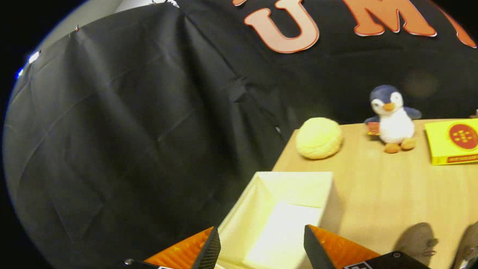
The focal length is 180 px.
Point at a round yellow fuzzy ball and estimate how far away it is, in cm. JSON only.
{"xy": [319, 138], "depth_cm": 55.5}
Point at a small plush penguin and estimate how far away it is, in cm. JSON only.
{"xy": [393, 118], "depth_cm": 40.8}
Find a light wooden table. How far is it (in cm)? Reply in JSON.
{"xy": [393, 193], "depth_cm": 35.8}
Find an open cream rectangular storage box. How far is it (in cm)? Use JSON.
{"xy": [279, 215], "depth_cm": 50.9}
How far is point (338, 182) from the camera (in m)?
0.498
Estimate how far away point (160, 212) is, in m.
0.648
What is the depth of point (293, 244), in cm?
41.2
